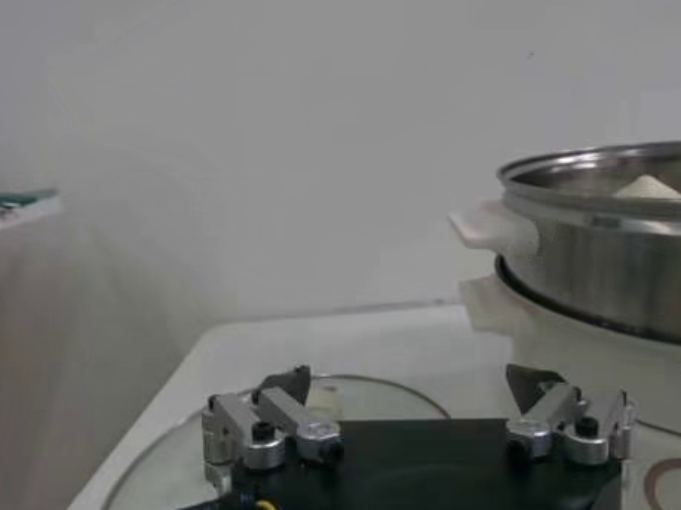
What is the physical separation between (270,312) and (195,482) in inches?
13.13

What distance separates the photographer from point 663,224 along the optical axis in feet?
0.710

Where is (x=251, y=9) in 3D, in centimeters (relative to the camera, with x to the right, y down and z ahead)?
(-10.8, -30.1, 61.0)

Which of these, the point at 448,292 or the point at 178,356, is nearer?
the point at 448,292

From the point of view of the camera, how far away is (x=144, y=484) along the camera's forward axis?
0.407m

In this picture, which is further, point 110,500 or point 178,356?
point 178,356

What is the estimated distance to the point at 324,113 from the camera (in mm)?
635

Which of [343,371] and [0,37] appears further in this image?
[0,37]

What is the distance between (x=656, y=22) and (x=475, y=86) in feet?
0.759

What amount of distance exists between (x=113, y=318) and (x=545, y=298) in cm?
64.9

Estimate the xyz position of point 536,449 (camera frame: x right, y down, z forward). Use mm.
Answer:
(60, 60, 144)

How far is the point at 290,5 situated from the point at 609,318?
0.531 meters

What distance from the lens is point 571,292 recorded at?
10.55 inches

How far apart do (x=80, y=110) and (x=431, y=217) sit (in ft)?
1.578

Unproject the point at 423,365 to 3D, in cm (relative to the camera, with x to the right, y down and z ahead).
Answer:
(9.2, 12.2, 53.2)

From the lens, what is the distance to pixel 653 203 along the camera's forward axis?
220 millimetres

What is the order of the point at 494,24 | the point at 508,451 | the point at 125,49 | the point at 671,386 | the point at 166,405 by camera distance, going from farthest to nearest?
1. the point at 125,49
2. the point at 494,24
3. the point at 166,405
4. the point at 671,386
5. the point at 508,451

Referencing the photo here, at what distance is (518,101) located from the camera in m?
0.605

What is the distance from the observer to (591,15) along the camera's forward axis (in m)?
0.568

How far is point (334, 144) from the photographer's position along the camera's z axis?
644mm

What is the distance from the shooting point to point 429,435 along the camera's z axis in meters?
0.162

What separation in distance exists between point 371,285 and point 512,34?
14.67 inches

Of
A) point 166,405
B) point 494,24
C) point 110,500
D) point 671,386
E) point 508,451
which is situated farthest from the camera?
point 494,24
